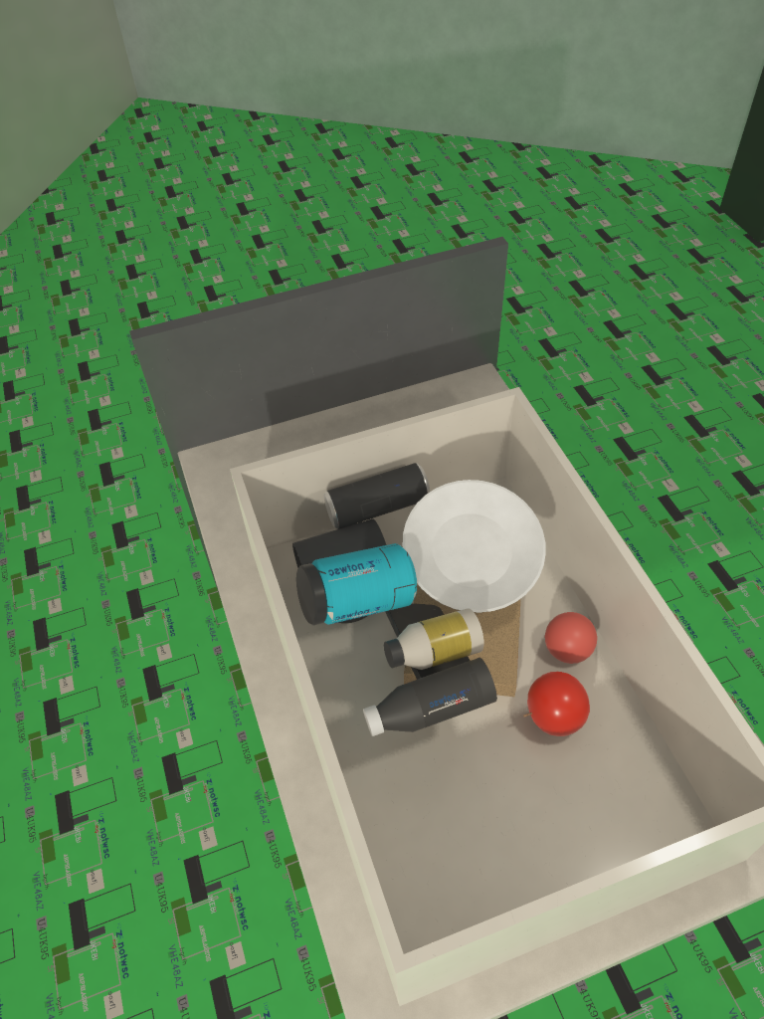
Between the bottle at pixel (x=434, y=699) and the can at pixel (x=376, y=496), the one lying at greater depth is the can.
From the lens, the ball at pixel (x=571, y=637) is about 39.7 inches away.
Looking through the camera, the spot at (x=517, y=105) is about 135.9 inches away.
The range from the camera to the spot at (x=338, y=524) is 42.7 inches.
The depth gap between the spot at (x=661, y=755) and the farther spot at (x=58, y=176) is 100.5 inches.
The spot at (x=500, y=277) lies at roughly 50.3 inches from the camera.
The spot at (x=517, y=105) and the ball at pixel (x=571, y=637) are 120.6 inches apart.
